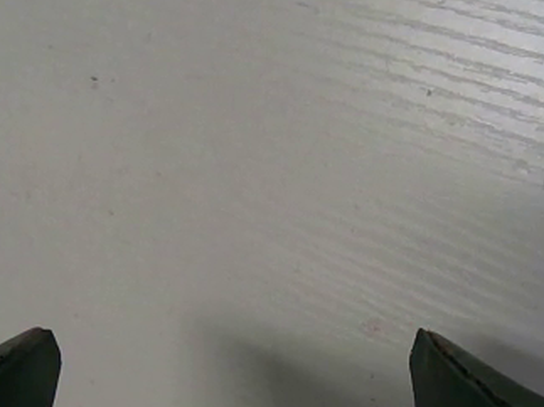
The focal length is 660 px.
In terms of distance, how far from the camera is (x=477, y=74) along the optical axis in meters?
0.176

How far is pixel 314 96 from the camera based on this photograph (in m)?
0.197

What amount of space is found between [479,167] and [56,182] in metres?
0.150

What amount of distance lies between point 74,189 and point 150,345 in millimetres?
63

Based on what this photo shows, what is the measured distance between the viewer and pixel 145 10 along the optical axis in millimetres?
223

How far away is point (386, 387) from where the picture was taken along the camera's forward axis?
0.617 feet

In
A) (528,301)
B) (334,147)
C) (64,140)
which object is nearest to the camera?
(528,301)

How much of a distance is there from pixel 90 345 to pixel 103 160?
0.068 metres

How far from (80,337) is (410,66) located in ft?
0.496

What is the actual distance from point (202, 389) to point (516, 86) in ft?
0.439

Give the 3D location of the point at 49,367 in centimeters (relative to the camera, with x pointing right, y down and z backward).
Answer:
(-4.9, 3.6, -14.3)

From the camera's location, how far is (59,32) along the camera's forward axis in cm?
24.1

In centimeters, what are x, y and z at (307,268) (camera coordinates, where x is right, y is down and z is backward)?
(1.1, 2.0, -19.9)

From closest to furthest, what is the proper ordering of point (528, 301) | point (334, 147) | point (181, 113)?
point (528, 301), point (334, 147), point (181, 113)

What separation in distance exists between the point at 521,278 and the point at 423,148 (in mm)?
43

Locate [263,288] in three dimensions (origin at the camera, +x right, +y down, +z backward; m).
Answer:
(-0.003, 0.027, -0.206)

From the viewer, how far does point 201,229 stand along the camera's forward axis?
215 millimetres

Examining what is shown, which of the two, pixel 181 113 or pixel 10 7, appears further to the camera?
pixel 10 7

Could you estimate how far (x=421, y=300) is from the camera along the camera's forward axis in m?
0.183

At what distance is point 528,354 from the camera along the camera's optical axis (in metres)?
0.170

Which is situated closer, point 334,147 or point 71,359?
point 334,147

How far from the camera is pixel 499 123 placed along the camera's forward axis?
173 mm
